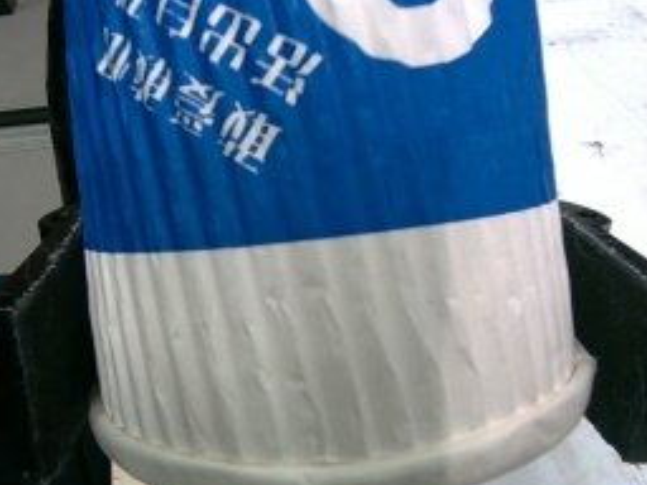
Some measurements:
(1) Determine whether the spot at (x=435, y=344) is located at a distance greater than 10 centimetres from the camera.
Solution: no
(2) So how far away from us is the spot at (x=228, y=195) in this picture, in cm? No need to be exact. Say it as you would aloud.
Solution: six centimetres
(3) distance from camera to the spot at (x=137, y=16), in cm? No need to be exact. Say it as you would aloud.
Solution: six centimetres
